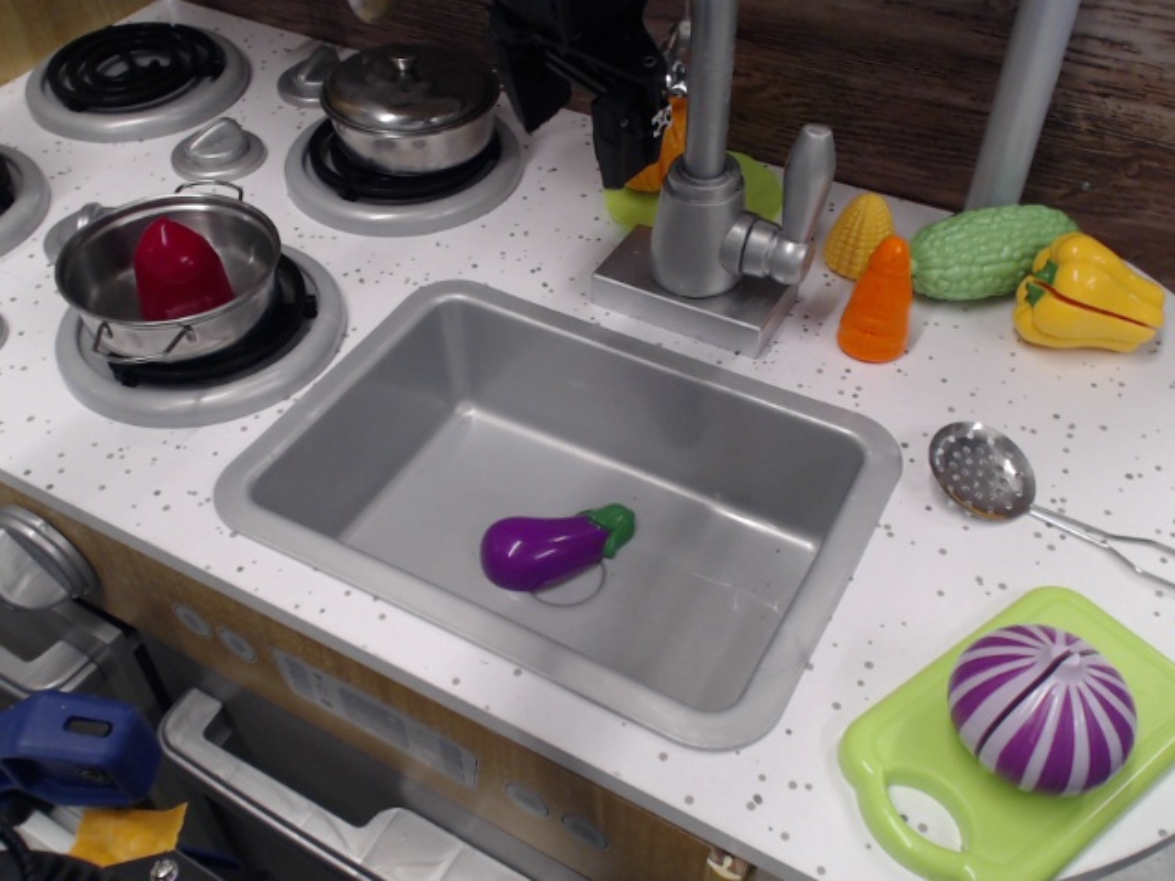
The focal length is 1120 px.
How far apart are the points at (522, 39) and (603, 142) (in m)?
0.059
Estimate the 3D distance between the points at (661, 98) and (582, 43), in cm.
3.8
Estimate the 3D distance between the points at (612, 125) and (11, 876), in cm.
31.6
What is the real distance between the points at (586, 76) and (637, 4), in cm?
3.3
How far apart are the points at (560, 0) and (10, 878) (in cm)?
32.7
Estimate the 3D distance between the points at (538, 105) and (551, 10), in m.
0.077
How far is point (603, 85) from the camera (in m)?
0.437
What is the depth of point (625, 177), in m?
0.460
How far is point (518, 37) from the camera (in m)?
0.460
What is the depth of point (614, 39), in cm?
42.3
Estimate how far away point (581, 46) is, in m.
0.424
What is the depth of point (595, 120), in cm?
43.9
